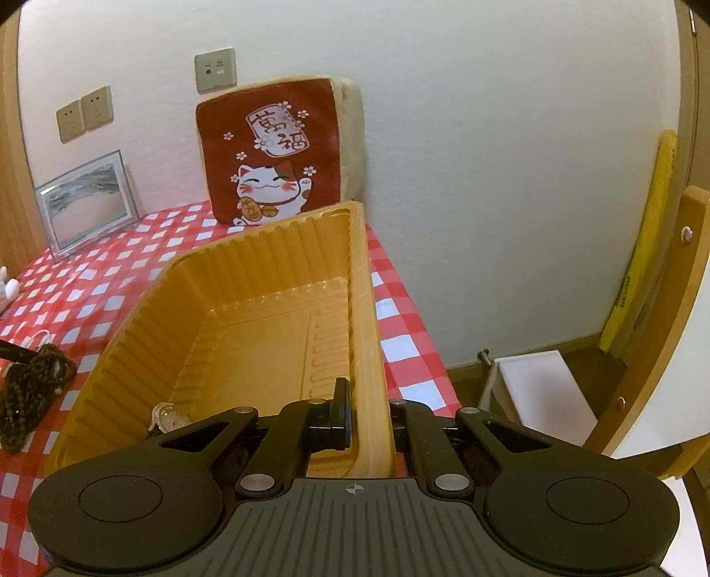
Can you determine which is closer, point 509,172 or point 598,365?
point 509,172

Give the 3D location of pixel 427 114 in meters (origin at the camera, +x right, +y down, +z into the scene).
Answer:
(0.168, -0.430, 0.643)

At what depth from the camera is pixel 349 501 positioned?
0.052 m

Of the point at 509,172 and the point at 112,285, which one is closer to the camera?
the point at 112,285

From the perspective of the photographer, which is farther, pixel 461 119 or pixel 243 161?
pixel 461 119

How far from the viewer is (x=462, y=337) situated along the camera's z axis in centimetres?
105.2

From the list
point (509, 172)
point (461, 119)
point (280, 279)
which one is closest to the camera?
point (280, 279)

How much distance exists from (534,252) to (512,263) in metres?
0.083

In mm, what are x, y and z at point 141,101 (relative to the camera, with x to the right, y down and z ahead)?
(-457, -446, 510)

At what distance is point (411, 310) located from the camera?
1.053ft

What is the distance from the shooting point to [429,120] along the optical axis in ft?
2.136

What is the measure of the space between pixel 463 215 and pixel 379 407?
800 mm

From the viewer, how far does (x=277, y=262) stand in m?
0.312

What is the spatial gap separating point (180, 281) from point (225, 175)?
0.252 metres

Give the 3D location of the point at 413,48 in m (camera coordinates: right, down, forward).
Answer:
(0.129, -0.554, 0.546)

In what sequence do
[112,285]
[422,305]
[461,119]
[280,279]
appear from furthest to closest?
1. [422,305]
2. [461,119]
3. [112,285]
4. [280,279]

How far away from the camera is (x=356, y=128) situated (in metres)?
0.491

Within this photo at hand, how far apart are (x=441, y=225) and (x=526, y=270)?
0.351 m

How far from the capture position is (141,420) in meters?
0.194

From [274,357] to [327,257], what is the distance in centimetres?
10.8

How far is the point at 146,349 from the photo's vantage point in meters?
0.244

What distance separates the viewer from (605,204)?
0.830 metres

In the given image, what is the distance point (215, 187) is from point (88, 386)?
419 millimetres
